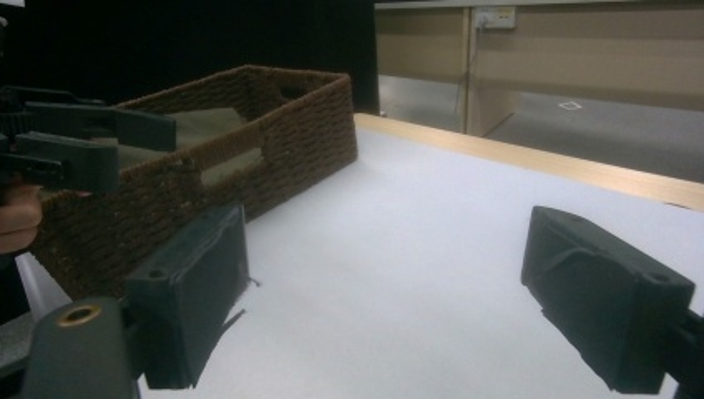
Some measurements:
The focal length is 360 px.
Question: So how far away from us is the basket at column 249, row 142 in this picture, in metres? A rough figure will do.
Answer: 0.40

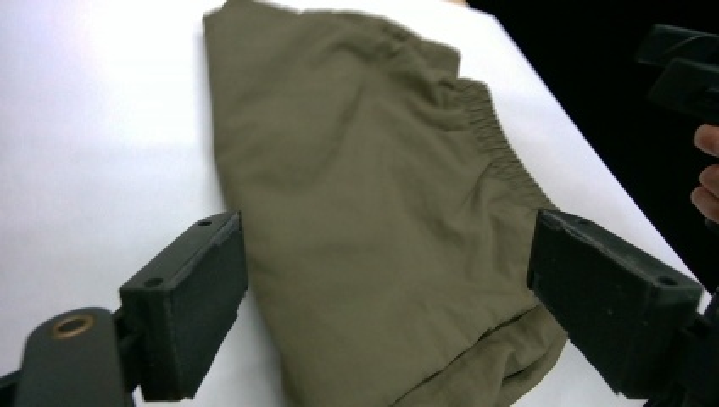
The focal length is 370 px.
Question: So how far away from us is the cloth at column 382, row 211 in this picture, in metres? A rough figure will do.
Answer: 0.23

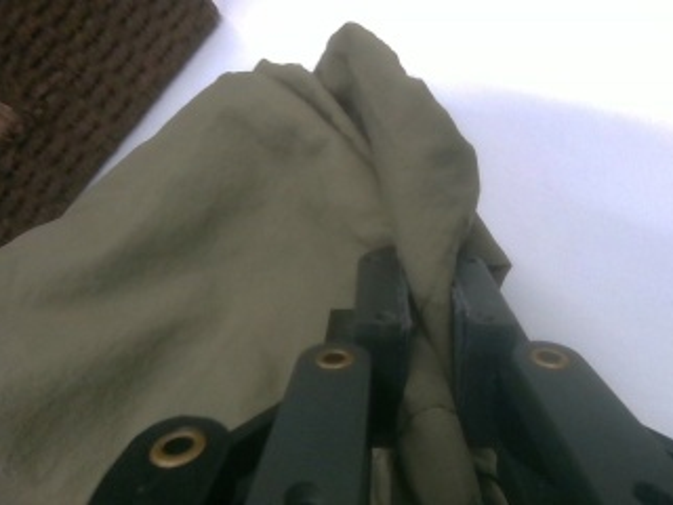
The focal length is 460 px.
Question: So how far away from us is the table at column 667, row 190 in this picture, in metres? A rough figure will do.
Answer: 0.18

